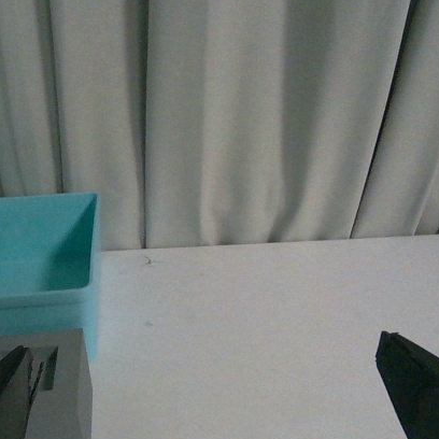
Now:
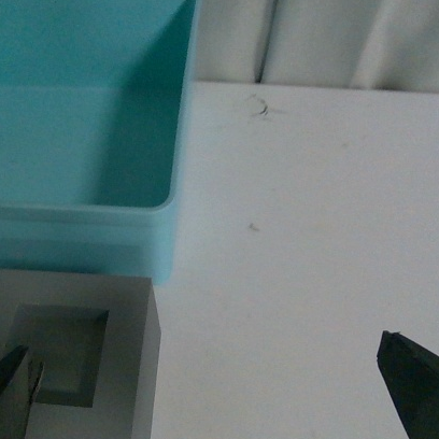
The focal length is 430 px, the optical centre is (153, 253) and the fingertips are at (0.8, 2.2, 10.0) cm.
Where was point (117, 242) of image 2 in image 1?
[58, 321]
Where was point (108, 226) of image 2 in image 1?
[53, 306]
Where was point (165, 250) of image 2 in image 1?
[89, 325]
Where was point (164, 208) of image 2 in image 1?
[87, 287]
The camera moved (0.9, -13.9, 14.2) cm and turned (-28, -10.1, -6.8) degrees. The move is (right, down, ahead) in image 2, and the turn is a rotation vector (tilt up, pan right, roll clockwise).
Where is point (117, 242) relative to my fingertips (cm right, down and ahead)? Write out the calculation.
In image 1: (58, 321)
Lens distortion: small
Corrected for the turn = (58, 321) rotated by (28, 10.1, 6.8) degrees = (139, 98)
Disparity in y = 98 - 242 = -144 px
Pixels from centre = 98 - 253 = -155 px
Depth = (focal length × move down - pixels from centre × move ahead) / disparity = (430 × (-13.9) - (-155) × 14.2) / (-144) = (-5977 - (-2201)) / (-144) = -3776 / (-144) = 26.2 cm
Right of the camera = (x - centre x) × depth / focal length = (117 - 153) × 26.2 / 430 = -2.2 cm
Down from the camera = (y - centre y) × depth / focal length = (242 - 253) × 26.2 / 430 = -0.7 cm
Offset = (right, down, depth) - fingertips = (-2.2, -0.7, 26.2) - (0.8, 2.2, 10.0) = (-3.0, -2.9, 16.2) cm
Between the fingers? no
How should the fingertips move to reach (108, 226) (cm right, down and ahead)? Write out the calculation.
In image 1: (53, 306)
Lens distortion: small
Corrected for the turn = (53, 306) rotated by (28, 10.1, 6.8) degrees = (135, 81)
Disparity in y = 81 - 226 = -145 px
Pixels from centre = 81 - 253 = -172 px
Depth = (focal length × move down - pixels from centre × move ahead) / disparity = (430 × (-13.9) - (-172) × 14.2) / (-145) = (-5977 - (-2442.4)) / (-145) = -3534.6 / (-145) = 24.4 cm
Right of the camera = (x - centre x) × depth / focal length = (108 - 153) × 24.4 / 430 = -2.6 cm
Down from the camera = (y - centre y) × depth / focal length = (226 - 253) × 24.4 / 430 = -1.5 cm
Offset = (right, down, depth) - fingertips = (-2.6, -1.5, 24.4) - (0.8, 2.2, 10.0) = (-3.4, -3.7, 14.4) cm
Between the fingers? no
